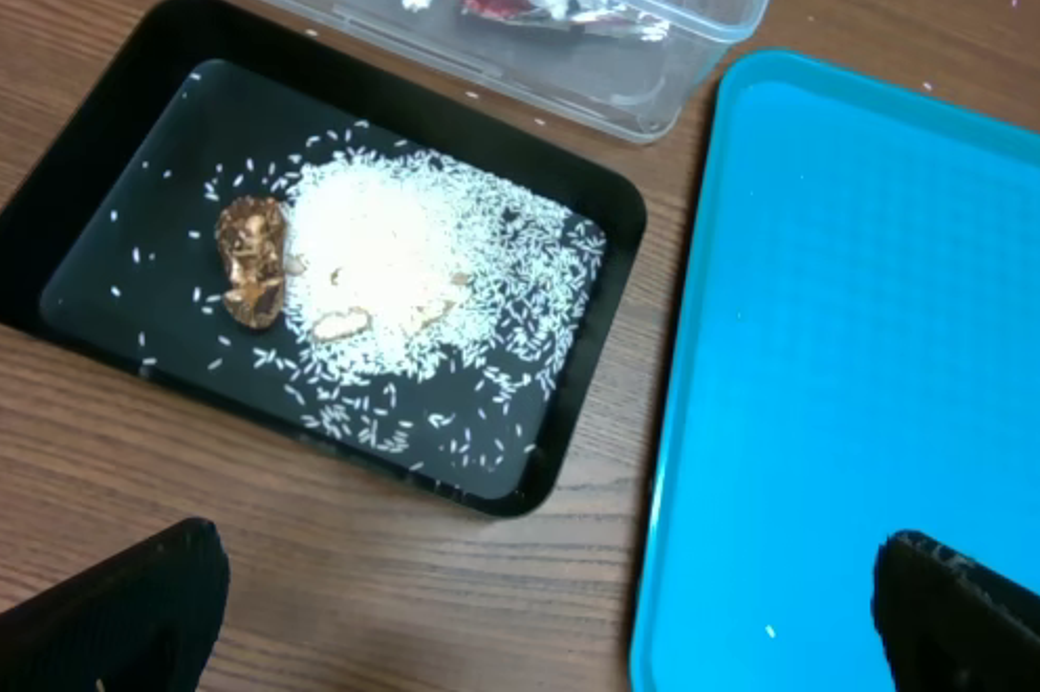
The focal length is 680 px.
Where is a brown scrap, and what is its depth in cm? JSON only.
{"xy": [252, 258], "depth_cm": 32.3}
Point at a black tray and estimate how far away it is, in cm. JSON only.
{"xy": [28, 252], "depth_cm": 30.6}
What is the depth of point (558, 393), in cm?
35.7
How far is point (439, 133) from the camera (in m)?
0.369
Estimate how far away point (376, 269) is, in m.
0.354
